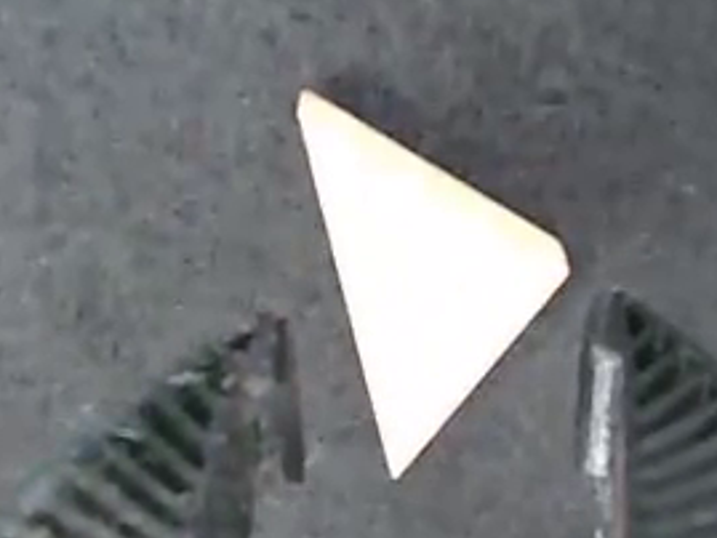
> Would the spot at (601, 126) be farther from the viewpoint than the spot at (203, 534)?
Yes
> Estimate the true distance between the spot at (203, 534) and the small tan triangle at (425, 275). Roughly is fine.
I'd say 5 cm.
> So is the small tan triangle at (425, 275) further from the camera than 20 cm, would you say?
No
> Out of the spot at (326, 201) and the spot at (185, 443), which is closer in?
The spot at (185, 443).
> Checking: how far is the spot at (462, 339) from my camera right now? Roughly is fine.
Estimated at 14 cm.
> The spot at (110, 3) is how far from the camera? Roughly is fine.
Its depth is about 13 cm.
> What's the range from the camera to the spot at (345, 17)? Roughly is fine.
13 cm.
